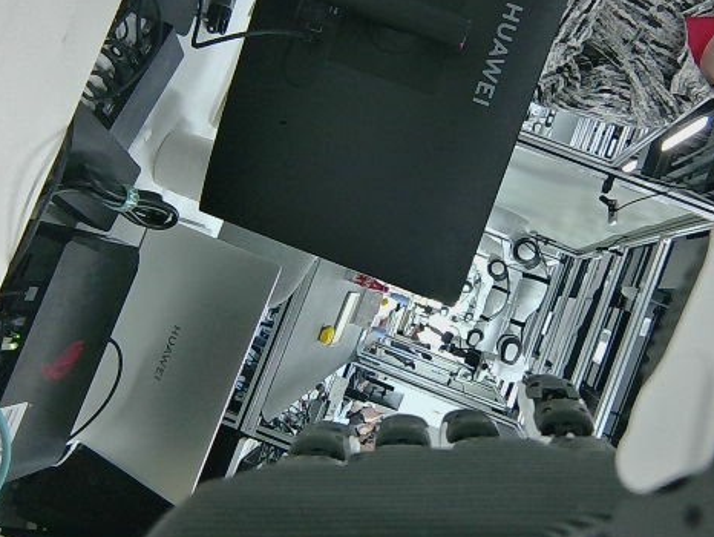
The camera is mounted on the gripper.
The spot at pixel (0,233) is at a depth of 548 mm.
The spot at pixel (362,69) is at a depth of 747 mm.
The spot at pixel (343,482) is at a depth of 111 mm.
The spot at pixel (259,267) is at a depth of 876 mm.
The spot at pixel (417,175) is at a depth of 748 mm.
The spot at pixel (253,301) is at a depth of 875 mm.
